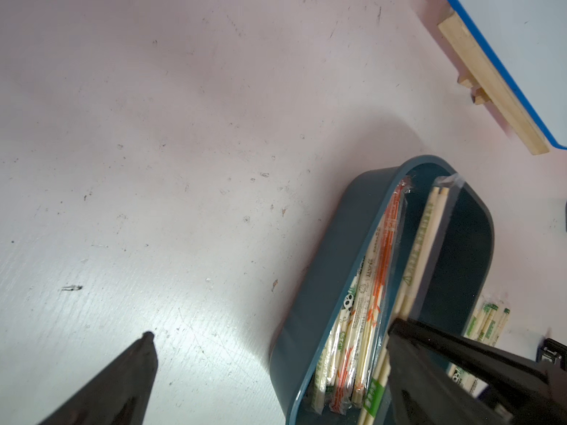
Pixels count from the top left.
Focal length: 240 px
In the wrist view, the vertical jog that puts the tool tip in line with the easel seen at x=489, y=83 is 8.9 centimeters up.
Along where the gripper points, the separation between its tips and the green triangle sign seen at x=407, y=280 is 8.9 centimeters.
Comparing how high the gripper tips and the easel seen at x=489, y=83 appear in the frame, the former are lower.
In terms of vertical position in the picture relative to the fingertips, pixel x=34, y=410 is further down.
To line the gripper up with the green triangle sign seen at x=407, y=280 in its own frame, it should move 11.0 centimeters right and 4.2 centimeters down.
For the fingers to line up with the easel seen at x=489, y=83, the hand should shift 22.5 centimeters right.
